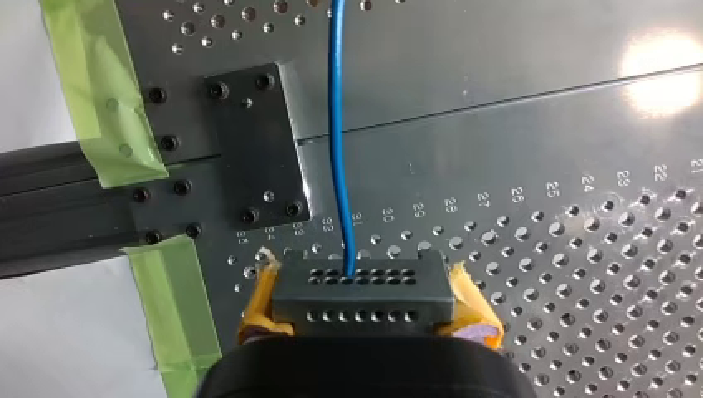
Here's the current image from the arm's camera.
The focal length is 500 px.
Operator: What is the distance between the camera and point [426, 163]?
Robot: 307 millimeters from the camera.
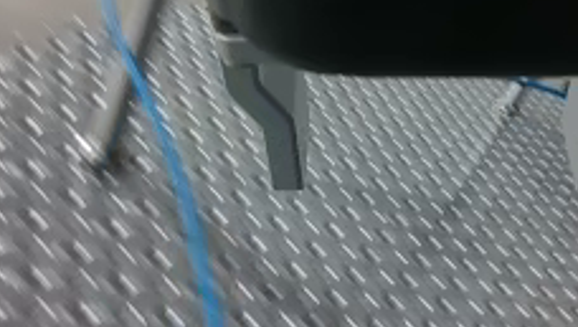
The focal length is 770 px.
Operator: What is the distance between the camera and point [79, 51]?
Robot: 395 millimeters from the camera.
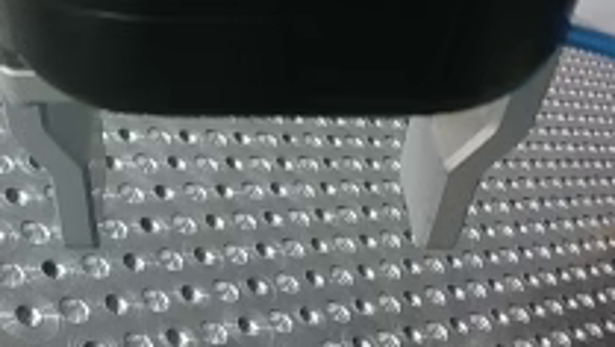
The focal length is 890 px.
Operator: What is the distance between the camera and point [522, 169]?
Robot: 490 millimeters from the camera.
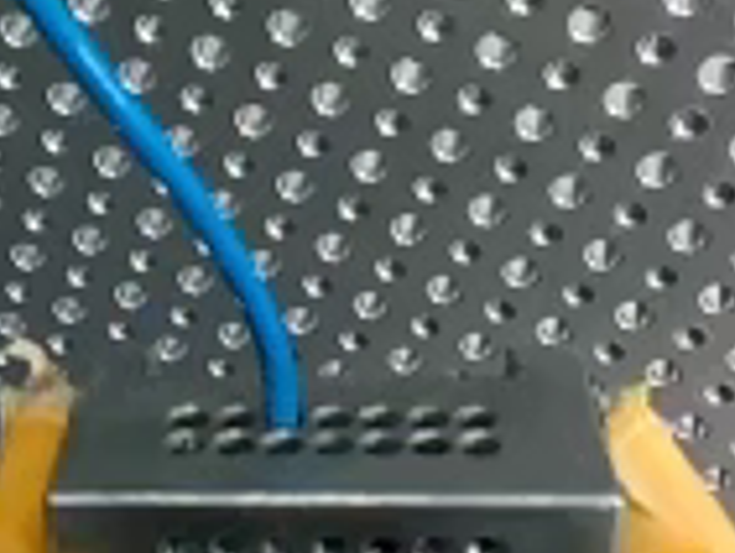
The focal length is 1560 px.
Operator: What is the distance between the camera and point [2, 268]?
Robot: 403 millimeters from the camera.
